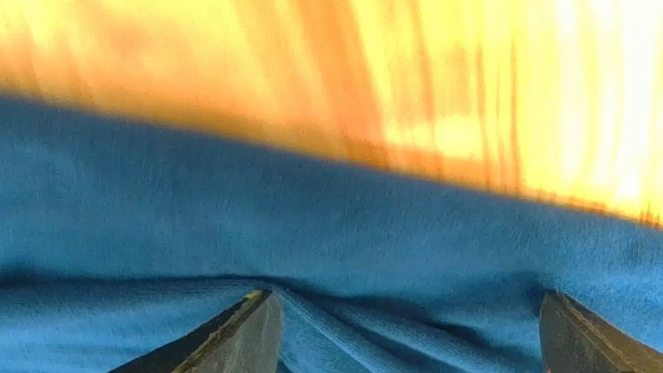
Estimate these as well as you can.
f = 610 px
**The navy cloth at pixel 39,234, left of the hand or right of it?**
left

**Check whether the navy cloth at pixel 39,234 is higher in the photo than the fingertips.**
yes

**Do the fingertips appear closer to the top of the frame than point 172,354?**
yes

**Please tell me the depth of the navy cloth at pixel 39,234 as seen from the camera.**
13.2 centimetres

